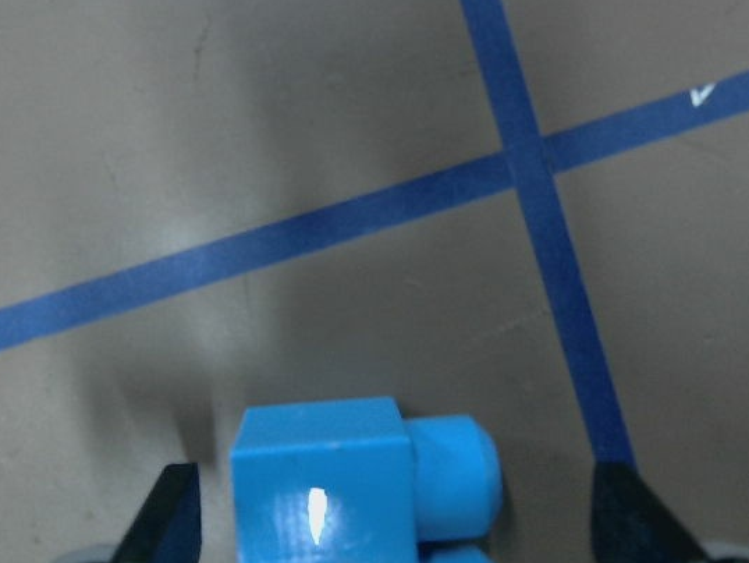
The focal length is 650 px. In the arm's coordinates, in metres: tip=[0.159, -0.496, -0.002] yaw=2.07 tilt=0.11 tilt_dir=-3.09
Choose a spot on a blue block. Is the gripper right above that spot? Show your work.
Blue block: at (341, 484)
Going straight down, the gripper lands at: (400, 474)
Gap right in the picture: about -0.015 m
Gap up in the picture: about 0.008 m
Picture right, in the arm's axes = (cos(yaw), sin(yaw)) = (cos(2.07), sin(2.07)) = (-0.479, 0.878)
Picture up, in the arm's axes = (-sin(yaw), cos(yaw)) = (-0.878, -0.479)
Move = gap right * picture right + gap up * picture up = -0.015 * (-0.479, 0.878) + 0.008 * (-0.878, -0.479) = (0.000, -0.017) m
New position = tip + move = (0.159, -0.496) + (0.000, -0.017) = (0.159, -0.513) m
Length of the move = sqrt(0.000^2 + (-0.017)^2) = 0.017 m
Lined up (within 0.02 m)? 0.017 < 0.02, so yes
